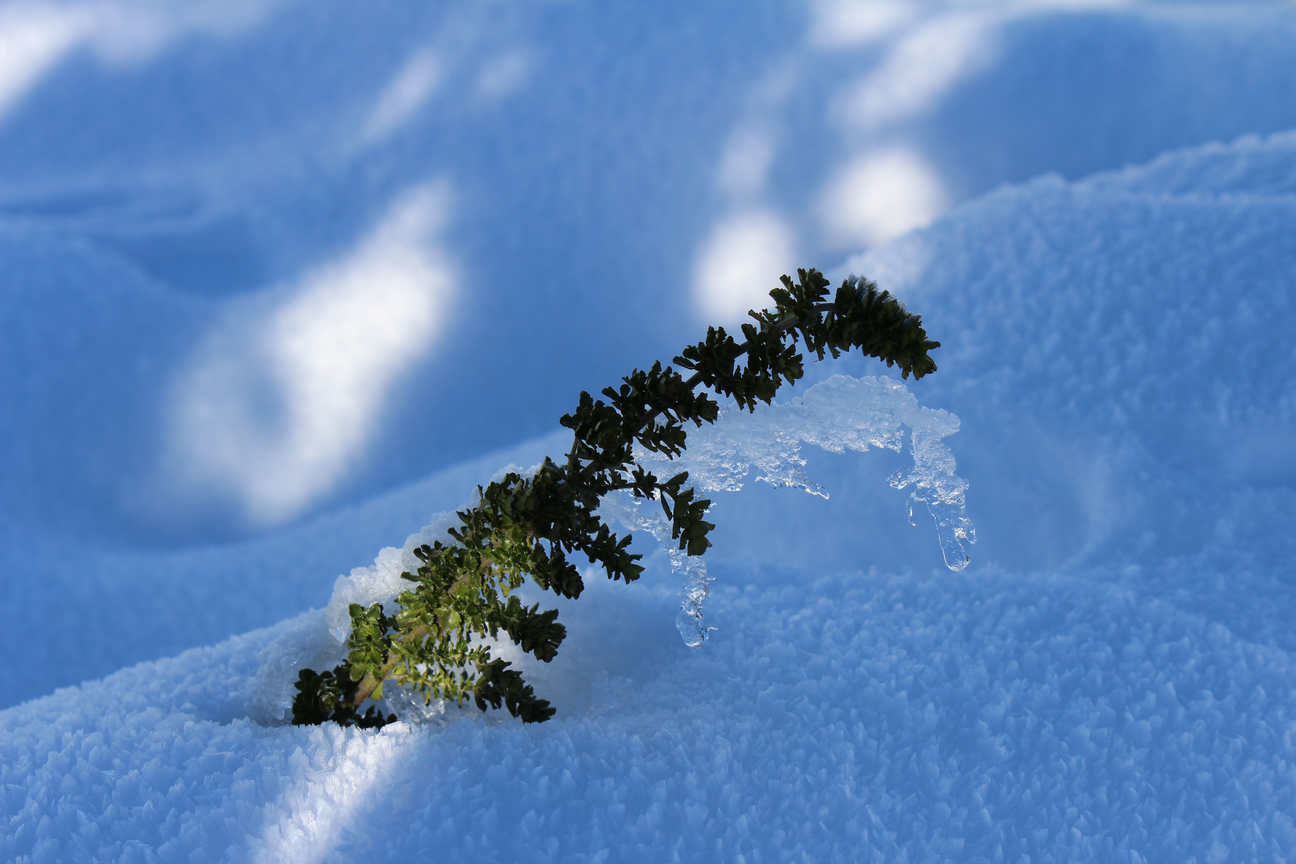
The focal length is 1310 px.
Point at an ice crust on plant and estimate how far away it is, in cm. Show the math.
Position in the image: (784, 465)
Edge pixels: (605, 512), (958, 429)
Span in the image = sqrt((958 - 605)^2 + (512 - 429)^2) = 363 px
Real span ≈ 6.0 cm
Distance from the camera = focal length * real span / span in the image = 1310 * 6.0 / 363 = 21.7 cm
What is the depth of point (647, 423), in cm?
20.1
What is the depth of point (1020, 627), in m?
0.27
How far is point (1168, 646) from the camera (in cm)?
26.9
